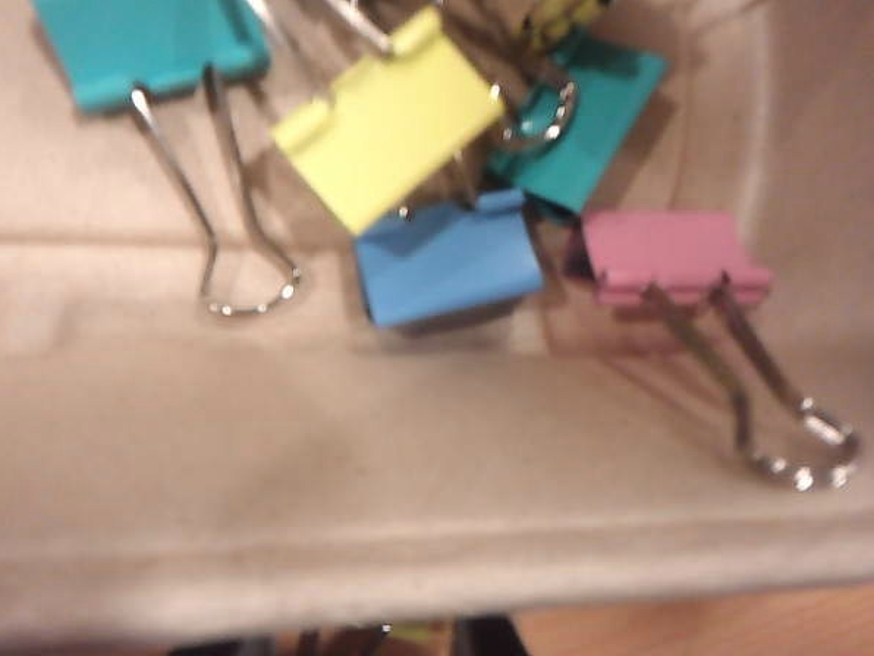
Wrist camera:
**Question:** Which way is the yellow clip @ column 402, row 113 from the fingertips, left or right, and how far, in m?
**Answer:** 0.006 m to the right.

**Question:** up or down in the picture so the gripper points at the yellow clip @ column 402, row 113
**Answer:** Up.

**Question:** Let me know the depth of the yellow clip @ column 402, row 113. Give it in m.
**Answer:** 0.083 m.

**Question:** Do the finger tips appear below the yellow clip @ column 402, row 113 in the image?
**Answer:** Yes.

